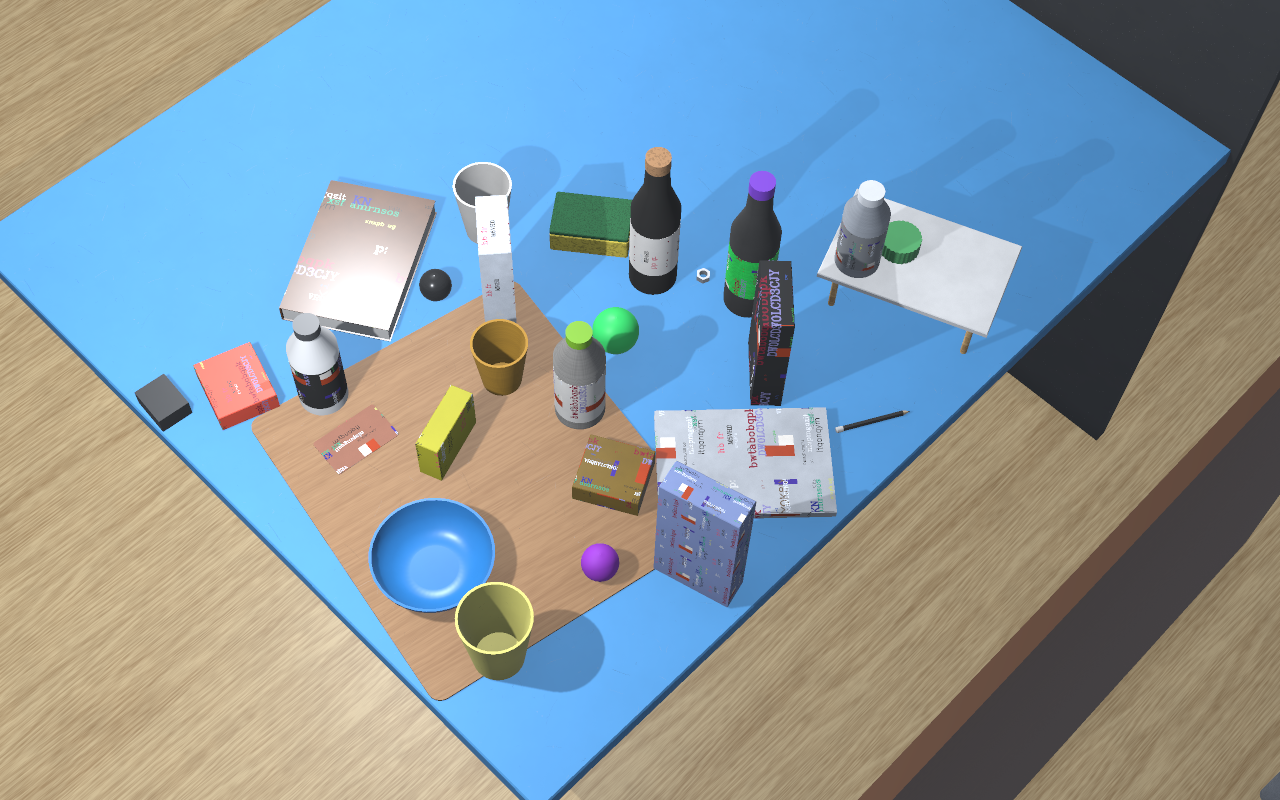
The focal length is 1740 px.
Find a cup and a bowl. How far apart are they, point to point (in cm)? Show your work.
Cup: pixel (495, 628), depth ≈ 190.8 cm
Bowl: pixel (431, 554), depth ≈ 196.2 cm
Offset in the image plane ≈ 10.8 cm
Depth offset = 196.2 - 190.8 = 5.4 cm
Straight-line distance = sqrt(offset in the image plane^2 + depth offset^2) = sqrt(10.8^2 + 5.4^2) = 12.1 cm
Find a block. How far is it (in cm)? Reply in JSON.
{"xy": [163, 402], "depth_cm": 203.7}
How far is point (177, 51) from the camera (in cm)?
334.5
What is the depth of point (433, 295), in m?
2.121
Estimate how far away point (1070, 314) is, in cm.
277.7
